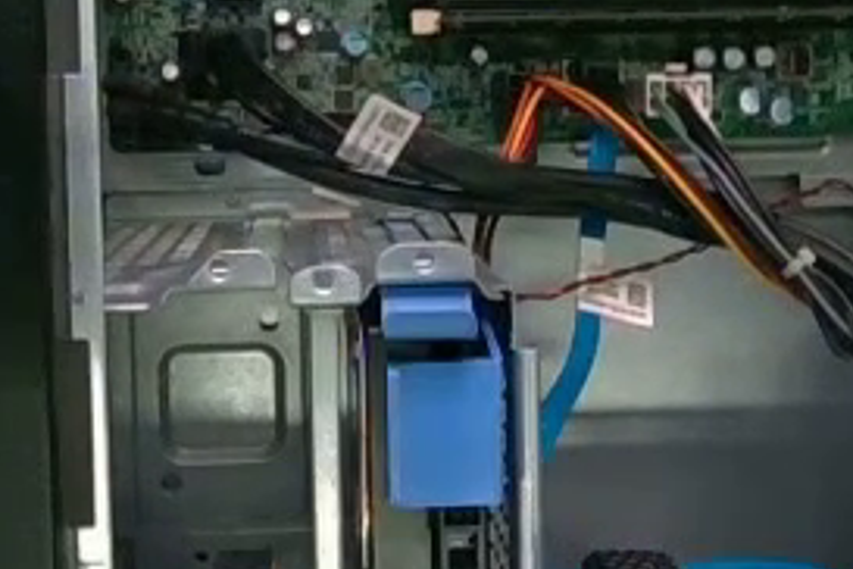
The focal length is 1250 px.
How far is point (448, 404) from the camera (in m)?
0.222
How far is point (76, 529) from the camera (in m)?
0.209
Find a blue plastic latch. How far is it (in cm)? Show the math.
Pixel: (442, 395)
Edge pixels: (441, 285), (448, 507)
Span in pixels = √((448 - 441)² + (507 - 285)²) = 222 px
True span ≈ 4.1 cm
Distance from the camera = focal length · true span / span in pixels = 1250 · 4.1 / 222 = 23.1 cm
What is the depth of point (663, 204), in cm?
31.5
